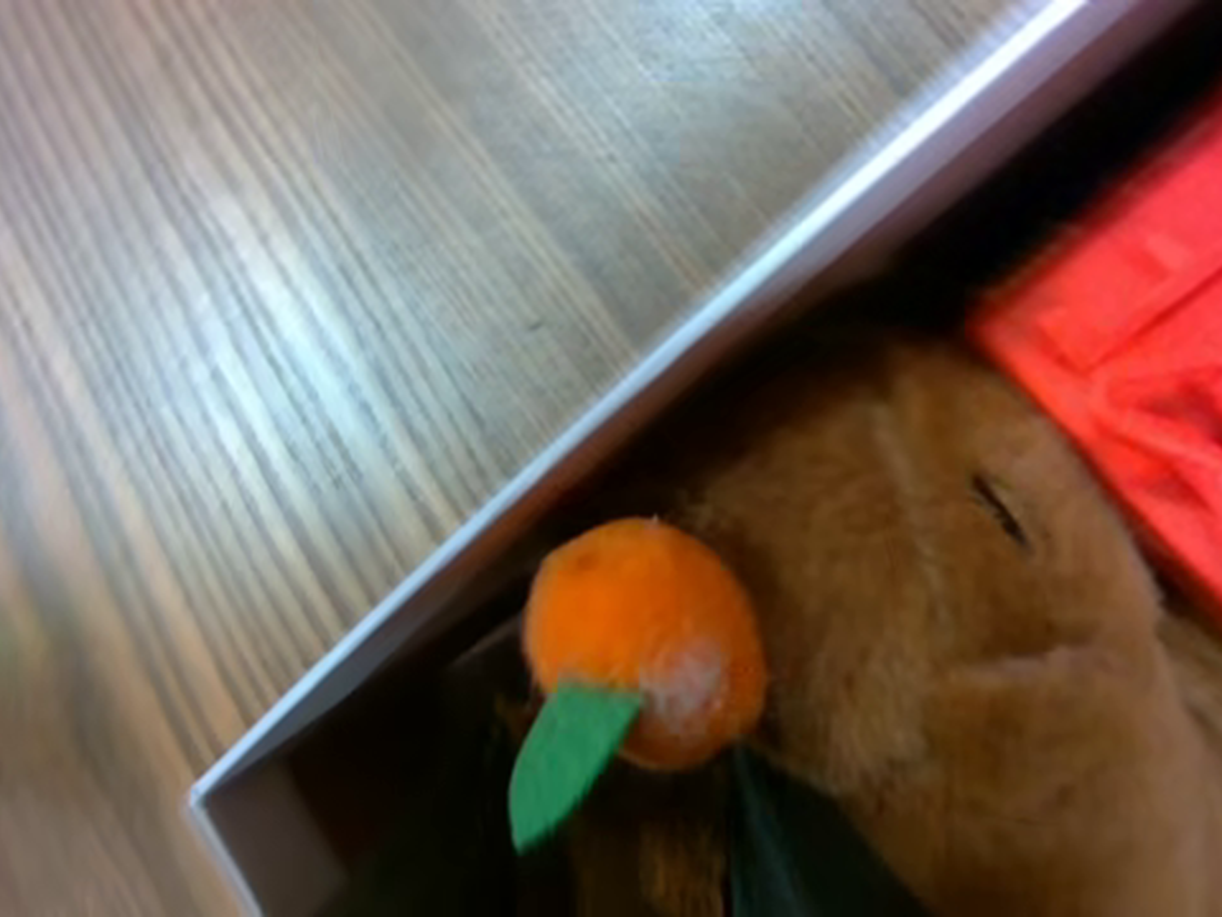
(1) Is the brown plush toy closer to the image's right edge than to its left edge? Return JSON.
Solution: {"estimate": "yes"}
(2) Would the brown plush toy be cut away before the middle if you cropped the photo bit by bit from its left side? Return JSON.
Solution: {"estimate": "no"}
